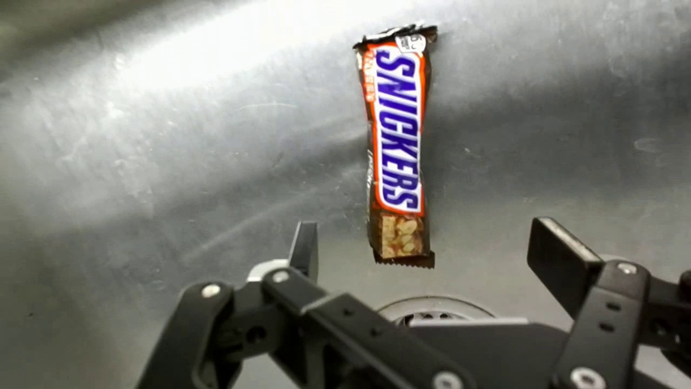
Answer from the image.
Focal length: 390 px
Comparing the spot at x=453, y=332 and the spot at x=365, y=248, the more distant object is the spot at x=365, y=248.
Seen from the camera, the spot at x=367, y=328 lies at a depth of 8.3 cm.
Out of the spot at x=324, y=202 and the spot at x=512, y=324, closest to the camera is the spot at x=512, y=324.
The spot at x=86, y=115 has a depth from the camera of 21.3 cm.
In this image, the depth of the spot at x=215, y=266 is roughly 23.9 cm.
